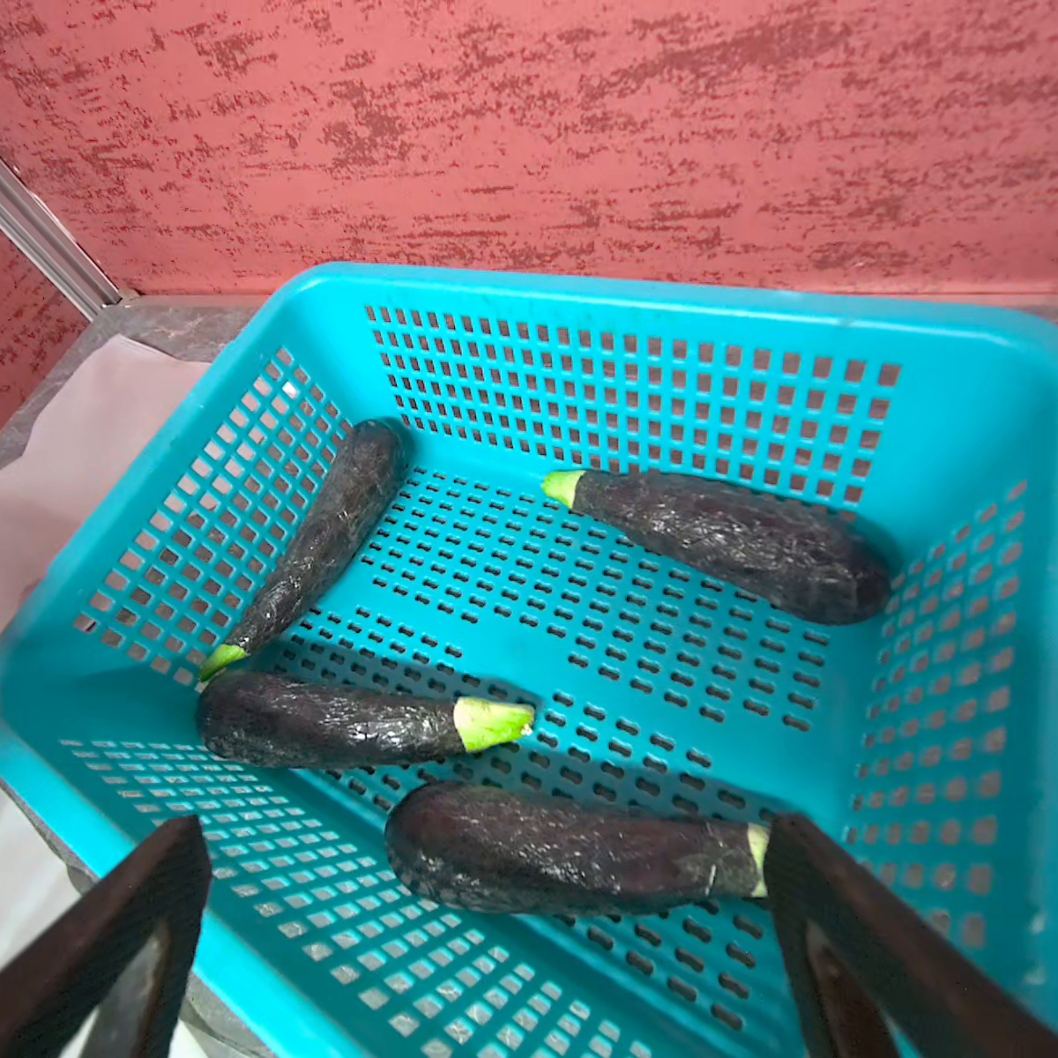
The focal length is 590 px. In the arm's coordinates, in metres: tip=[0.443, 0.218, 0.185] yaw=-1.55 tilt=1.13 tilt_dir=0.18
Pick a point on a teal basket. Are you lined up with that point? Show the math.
Teal basket: at (938, 725)
Where the gripper would land if lowered straight down: (622, 936)
Error right in the image ≈ 0.107 m
Error up in the image ≈ 0.045 m
Image right, in the arm's axes = (cos(yaw), sin(yaw)) = (cos(-1.55), sin(-1.55)) = (0.021, -1.000)
Image up, in the arm's axes = (-sin(yaw), cos(yaw)) = (1.000, 0.021)
Move = error right × image right + error up × image up = 0.107 × (0.021, -1.000) + 0.045 × (1.000, 0.021) = (0.047, -0.106) m
Goal = tip + move = (0.443, 0.218) + (0.047, -0.106) = (0.490, 0.112) m
Length of the move = √(0.047² + (-0.106)²) = 0.116 m
Lined up (within 0.02 m)? 0.116 ≥ 0.02, so no
